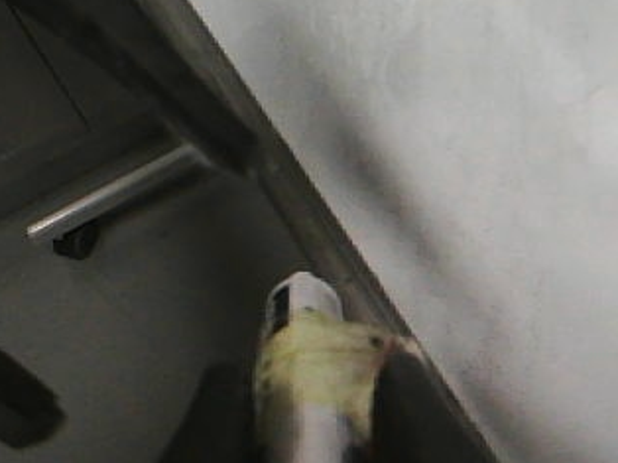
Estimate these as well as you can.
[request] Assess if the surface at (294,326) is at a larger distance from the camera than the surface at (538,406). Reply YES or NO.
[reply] NO
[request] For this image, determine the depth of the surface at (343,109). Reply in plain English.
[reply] Looks like 13.3 inches.
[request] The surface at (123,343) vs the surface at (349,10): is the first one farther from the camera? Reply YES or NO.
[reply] YES
